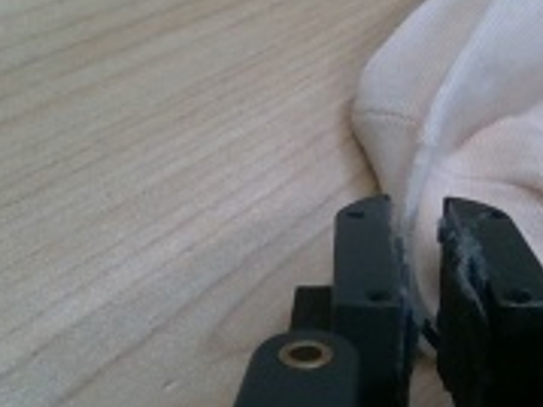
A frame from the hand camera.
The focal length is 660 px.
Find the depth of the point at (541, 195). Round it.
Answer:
about 0.11 meters
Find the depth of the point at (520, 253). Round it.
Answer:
about 0.08 meters
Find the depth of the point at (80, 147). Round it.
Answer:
about 0.11 meters
